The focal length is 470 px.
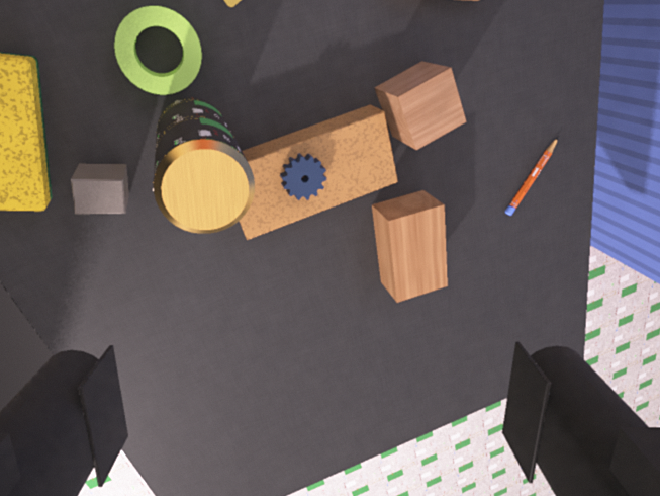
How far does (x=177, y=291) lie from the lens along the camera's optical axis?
16.30 inches

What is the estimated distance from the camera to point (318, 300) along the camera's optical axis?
466mm

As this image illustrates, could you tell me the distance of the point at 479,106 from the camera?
0.42 meters

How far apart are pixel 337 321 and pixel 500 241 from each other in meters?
0.19

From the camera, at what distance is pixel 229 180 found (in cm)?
24.6

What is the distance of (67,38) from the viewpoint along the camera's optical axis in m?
0.31

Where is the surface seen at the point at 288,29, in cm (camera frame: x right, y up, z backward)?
(-3.1, 16.3, -34.6)

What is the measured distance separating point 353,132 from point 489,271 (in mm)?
249

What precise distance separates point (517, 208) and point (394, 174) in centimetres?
17.2

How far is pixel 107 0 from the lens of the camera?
11.96 inches

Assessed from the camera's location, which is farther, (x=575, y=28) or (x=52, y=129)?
(x=575, y=28)

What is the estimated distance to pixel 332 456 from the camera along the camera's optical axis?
577mm

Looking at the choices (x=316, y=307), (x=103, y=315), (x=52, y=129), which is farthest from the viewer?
(x=316, y=307)

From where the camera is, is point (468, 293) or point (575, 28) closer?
point (575, 28)

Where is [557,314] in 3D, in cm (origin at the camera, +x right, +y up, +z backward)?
(27.9, -8.1, -58.6)

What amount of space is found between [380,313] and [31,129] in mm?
350

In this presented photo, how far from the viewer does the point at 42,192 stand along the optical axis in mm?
323
